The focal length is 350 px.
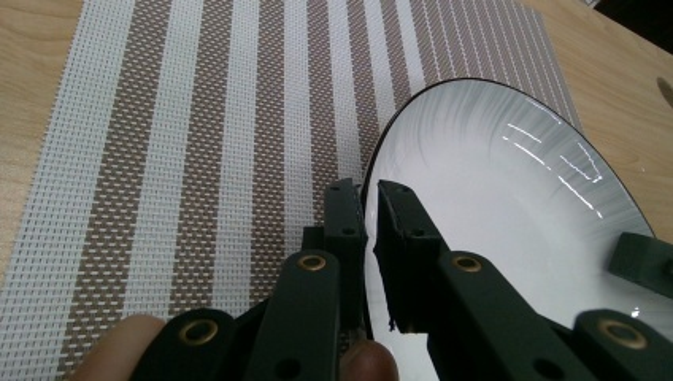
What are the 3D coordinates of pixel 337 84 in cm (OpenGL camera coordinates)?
(0.0, 4.8, -15.5)

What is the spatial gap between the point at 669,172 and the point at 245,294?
37.6cm

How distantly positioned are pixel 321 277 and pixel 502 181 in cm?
14.2

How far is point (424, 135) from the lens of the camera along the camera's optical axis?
5.70 inches

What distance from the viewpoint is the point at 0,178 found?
9.0cm

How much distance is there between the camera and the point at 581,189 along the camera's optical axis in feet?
0.596

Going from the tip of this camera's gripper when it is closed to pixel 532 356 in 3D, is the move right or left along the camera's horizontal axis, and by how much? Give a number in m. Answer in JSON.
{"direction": "right", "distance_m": 0.018}

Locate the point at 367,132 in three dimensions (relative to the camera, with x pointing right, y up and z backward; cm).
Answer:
(1.4, 2.6, -15.3)

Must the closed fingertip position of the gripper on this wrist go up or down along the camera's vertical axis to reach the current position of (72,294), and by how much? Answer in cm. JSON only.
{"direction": "down", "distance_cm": 1.9}

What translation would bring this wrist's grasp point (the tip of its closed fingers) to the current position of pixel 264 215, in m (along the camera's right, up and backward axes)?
(-0.034, -0.001, -0.005)

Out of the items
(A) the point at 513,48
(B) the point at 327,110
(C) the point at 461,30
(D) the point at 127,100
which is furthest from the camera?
(A) the point at 513,48

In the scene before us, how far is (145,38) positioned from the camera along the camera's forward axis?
12.1cm

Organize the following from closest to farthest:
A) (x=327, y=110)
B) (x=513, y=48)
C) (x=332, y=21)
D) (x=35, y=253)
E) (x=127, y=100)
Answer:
(x=35, y=253)
(x=127, y=100)
(x=327, y=110)
(x=332, y=21)
(x=513, y=48)

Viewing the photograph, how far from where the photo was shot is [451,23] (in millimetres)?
219

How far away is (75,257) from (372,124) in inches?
4.63

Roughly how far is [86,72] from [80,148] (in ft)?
0.088

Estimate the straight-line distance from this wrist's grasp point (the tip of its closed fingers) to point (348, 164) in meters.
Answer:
0.034

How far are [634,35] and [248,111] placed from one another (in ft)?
1.601

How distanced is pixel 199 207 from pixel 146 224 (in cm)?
1.6

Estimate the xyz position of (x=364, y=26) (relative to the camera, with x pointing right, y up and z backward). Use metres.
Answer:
(0.014, 0.085, -0.178)

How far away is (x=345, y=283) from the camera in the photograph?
7.6cm

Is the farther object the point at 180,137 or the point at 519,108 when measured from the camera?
the point at 519,108

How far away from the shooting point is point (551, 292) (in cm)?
16.7

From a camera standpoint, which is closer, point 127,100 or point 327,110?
point 127,100

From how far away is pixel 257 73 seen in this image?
0.451 feet

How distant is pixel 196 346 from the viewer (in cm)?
5.4

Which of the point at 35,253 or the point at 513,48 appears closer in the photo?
the point at 35,253
